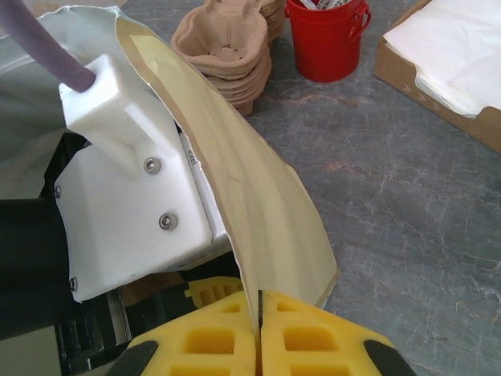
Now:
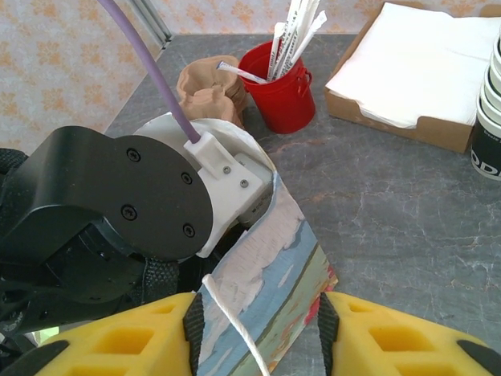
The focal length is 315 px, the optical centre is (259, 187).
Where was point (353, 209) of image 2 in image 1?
[370, 191]
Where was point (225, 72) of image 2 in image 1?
out of view
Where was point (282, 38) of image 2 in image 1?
out of view
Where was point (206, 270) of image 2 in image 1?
hidden
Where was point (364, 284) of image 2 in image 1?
[358, 278]
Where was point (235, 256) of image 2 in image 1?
moved
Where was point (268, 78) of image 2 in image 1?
[319, 5]
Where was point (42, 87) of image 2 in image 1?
out of view
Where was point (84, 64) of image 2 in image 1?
out of view
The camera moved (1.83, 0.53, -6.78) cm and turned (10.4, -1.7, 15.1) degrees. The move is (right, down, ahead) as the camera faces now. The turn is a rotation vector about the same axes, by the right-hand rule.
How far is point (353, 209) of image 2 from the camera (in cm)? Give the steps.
In image 1: (370, 191)
Lens distortion: small
With the camera's turn undone = (370, 191) rotated by (-10.4, 1.7, -15.1) degrees = (386, 217)
Disparity in x = 386 - 353 = 33 px
Pixels from centre = 386 - 259 = 127 px
Depth = (focal length * move right - pixels from centre * move ahead) / disparity = (315 * 1.83 - 127 * (-6.78)) / 33 = (576.45 - (-861.06)) / 33 = 1437.51 / 33 = 43.6 cm
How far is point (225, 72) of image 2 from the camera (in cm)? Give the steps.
In image 1: out of view, so can't triangulate
Depth by eye ~ 54.4 cm
